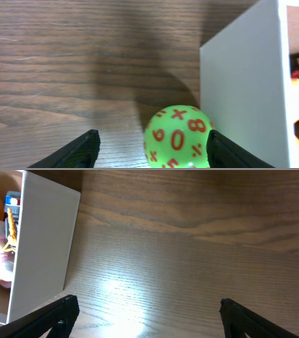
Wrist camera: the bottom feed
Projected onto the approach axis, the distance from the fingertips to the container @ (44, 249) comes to 4.4 in.
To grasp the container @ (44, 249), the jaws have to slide left.
